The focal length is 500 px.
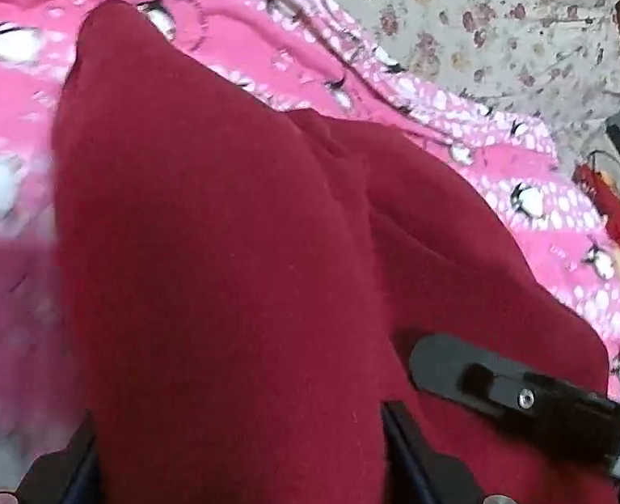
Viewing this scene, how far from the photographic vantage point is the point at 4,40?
10.55 inches

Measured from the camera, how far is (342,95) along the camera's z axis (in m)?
0.459

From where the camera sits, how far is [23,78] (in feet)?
0.845

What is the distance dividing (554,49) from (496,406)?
694 millimetres

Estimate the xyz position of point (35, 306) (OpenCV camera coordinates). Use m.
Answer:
(-0.109, 0.020, 0.177)

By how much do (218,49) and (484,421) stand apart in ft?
1.114

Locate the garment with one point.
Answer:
[221,264]

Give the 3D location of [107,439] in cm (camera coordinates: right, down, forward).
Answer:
(-4.1, 3.9, 9.2)

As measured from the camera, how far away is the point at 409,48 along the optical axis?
50.5 cm

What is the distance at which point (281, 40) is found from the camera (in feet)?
1.327

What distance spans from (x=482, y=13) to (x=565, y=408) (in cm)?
56.1

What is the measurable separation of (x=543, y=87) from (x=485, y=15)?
16.2cm

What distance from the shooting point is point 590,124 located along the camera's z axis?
0.817 meters

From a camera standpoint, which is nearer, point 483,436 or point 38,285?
point 483,436

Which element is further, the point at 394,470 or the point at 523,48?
the point at 523,48

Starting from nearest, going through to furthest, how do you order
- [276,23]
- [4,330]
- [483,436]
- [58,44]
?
[483,436] < [4,330] < [58,44] < [276,23]

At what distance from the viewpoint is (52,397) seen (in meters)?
0.161

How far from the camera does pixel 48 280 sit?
0.614 feet
